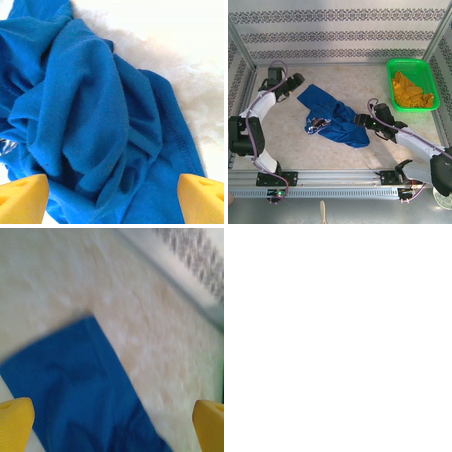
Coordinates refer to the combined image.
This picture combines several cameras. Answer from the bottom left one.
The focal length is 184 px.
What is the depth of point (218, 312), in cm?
56.5
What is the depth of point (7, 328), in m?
0.210
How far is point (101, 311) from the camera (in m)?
0.299
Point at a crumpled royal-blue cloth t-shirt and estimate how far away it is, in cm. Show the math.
Position in the image: (78, 386)
Endpoints: (37, 435), (129, 381)
Size in pixels = sqrt((129 - 37)**2 + (435 - 381)**2) = 107 px
True size ~ 15.7 cm
Distance from the camera = focal length * true size / size in pixels = 184 * 15.7 / 107 = 27.0 cm
